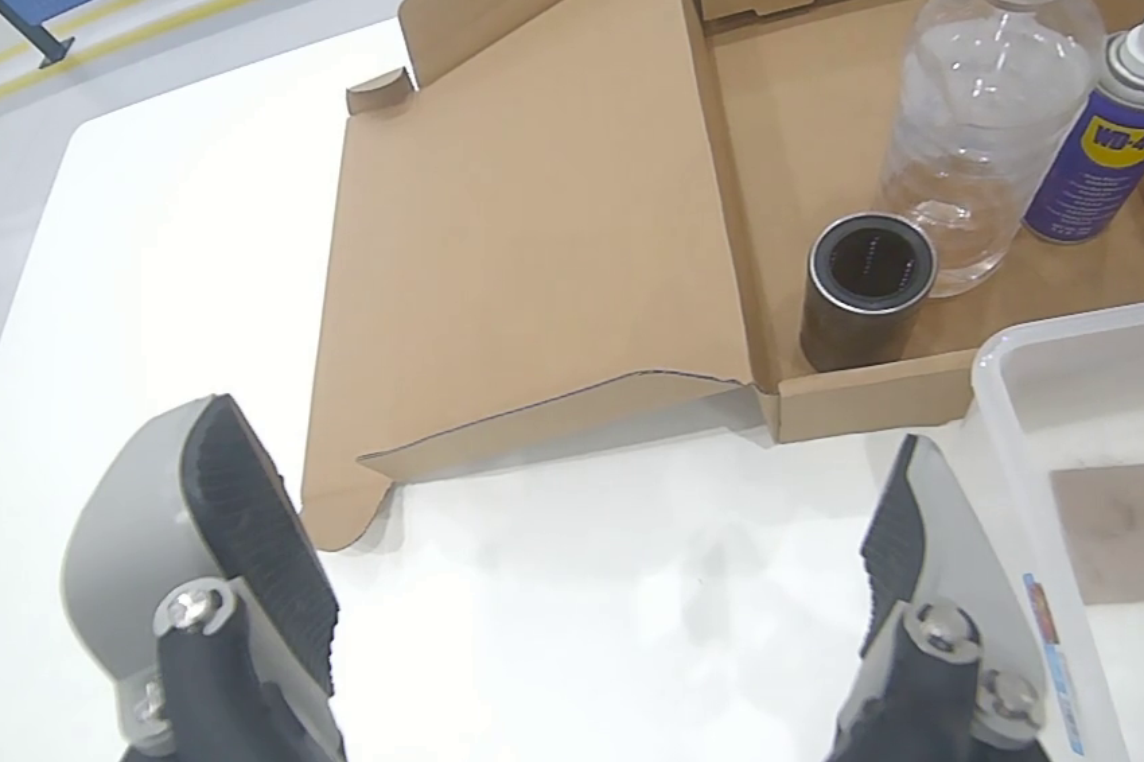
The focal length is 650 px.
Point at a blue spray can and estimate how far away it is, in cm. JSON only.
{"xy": [1111, 139], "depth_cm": 25.5}
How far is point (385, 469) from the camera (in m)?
0.33
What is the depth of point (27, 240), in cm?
206.0
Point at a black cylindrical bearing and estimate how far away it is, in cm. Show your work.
Position in the image: (862, 308)
Opposite edges: (807, 288), (922, 303)
Span in pixels = √((922 − 807)² + (303 − 288)²) = 116 px
Real span ≈ 4.5 cm
Depth = focal length × real span / span in pixels = 650 × 4.5 / 116 = 25.2 cm
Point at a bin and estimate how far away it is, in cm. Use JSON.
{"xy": [1019, 366], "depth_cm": 23.0}
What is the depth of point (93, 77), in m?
2.42
